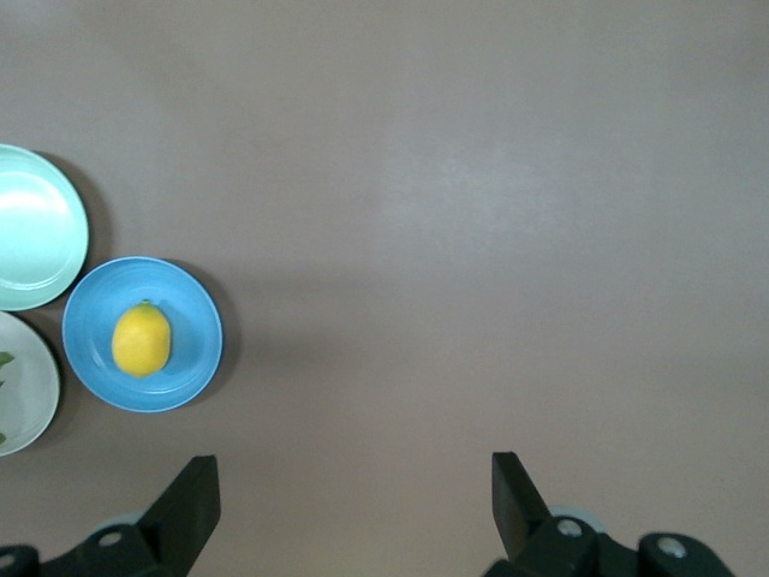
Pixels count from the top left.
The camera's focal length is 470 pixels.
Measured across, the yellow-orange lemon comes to 7.5 cm.
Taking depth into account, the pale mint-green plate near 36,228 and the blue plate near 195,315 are 22.3 cm apart.
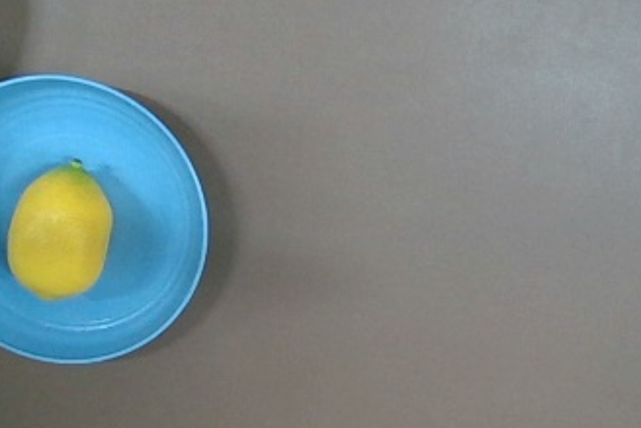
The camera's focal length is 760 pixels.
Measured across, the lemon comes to 6.1 cm.
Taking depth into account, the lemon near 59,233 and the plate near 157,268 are 7.7 cm apart.
